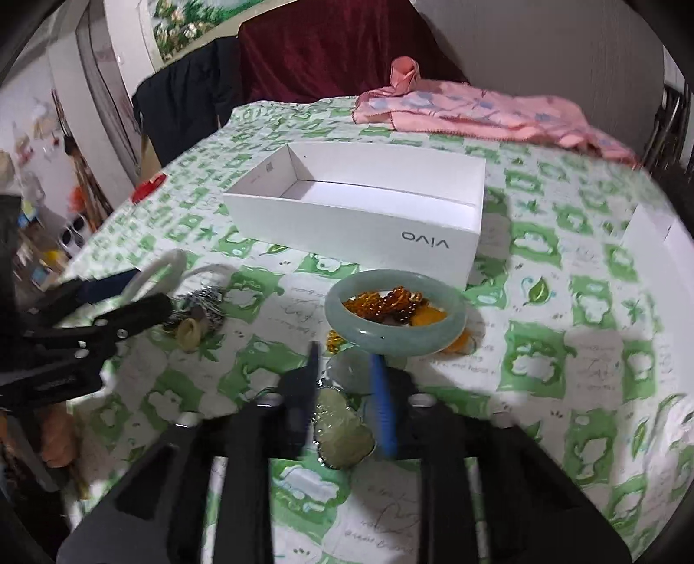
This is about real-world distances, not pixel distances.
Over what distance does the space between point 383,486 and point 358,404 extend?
0.141 ft

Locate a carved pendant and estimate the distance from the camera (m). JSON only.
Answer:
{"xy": [343, 430], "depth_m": 0.107}

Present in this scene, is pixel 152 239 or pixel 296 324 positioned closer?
pixel 296 324

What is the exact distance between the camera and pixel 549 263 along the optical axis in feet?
0.485

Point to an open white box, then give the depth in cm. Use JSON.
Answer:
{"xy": [347, 226], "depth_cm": 15.1}

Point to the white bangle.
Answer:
(169, 260)

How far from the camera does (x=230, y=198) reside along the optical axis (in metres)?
0.183

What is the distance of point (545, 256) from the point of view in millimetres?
153

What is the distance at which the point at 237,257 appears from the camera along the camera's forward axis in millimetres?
204

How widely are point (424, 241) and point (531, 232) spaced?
111 mm

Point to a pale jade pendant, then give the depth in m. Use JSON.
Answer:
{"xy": [349, 373], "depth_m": 0.131}

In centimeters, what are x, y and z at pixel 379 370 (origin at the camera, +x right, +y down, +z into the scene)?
(1.3, 3.3, 9.9)

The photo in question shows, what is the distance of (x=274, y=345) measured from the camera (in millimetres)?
147

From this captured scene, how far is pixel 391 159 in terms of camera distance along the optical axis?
198 mm

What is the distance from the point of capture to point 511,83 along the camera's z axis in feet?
1.442

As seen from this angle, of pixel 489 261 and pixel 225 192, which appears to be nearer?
pixel 489 261

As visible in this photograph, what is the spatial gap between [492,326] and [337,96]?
0.585m

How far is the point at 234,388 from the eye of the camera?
0.435 ft

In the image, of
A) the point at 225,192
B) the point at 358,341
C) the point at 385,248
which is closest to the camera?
the point at 358,341

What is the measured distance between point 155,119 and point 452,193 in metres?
1.100

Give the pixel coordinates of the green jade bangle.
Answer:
[395, 339]

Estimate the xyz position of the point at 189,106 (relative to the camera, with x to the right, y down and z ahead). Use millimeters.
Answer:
(-550, -628, 666)
